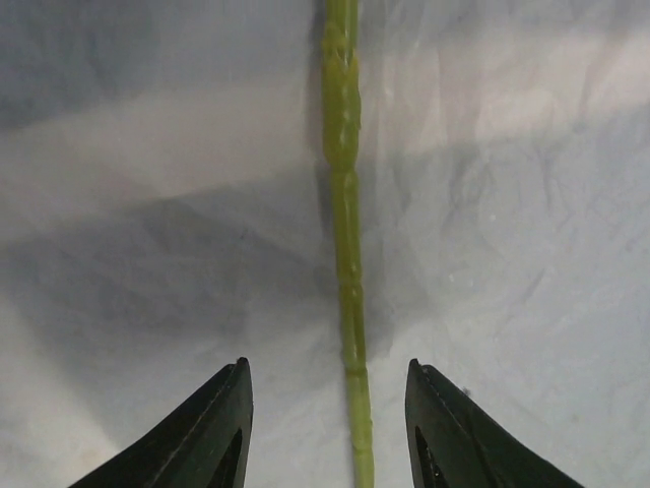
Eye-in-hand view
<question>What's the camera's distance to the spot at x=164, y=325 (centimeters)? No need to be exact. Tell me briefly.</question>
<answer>From where the picture was taken, the spot at x=164, y=325 is about 10 cm away.</answer>
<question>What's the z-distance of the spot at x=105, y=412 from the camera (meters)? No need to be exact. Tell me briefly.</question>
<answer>The camera is separated from the spot at x=105, y=412 by 0.12 m.</answer>
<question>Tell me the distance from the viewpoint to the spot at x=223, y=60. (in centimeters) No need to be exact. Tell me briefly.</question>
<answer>The spot at x=223, y=60 sits 8 cm from the camera.</answer>
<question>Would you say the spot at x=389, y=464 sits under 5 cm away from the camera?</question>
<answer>no</answer>
